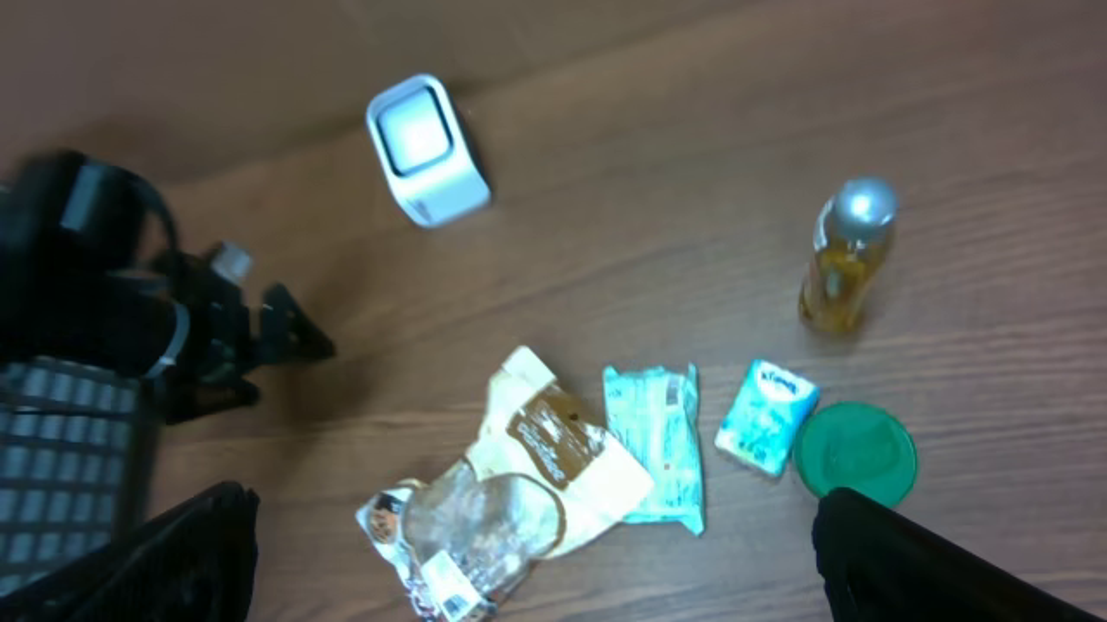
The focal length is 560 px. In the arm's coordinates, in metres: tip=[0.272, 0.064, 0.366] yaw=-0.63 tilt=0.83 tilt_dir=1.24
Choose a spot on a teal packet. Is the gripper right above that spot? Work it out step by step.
Teal packet: pixel (651, 396)
Where the gripper would land: (698, 515)
Offset right in the picture ≈ -0.030 m
Offset up in the picture ≈ 0.090 m
Picture right, in the arm's axes = (cos(yaw), sin(yaw)) = (cos(-0.63), sin(-0.63)) = (0.808, -0.589)
Picture up, in the arm's axes = (-sin(yaw), cos(yaw)) = (0.589, 0.808)
Move = offset right * picture right + offset up * picture up = -0.030 * (0.808, -0.589) + 0.090 * (0.589, 0.808) = (0.029, 0.090) m
New position = tip + move = (0.272, 0.064) + (0.029, 0.090) = (0.301, 0.154) m
Distance to move = sqrt(0.029^2 + 0.090^2) = 0.095 m
Lined up (within 0.02 m)? 0.095 >= 0.02, so no
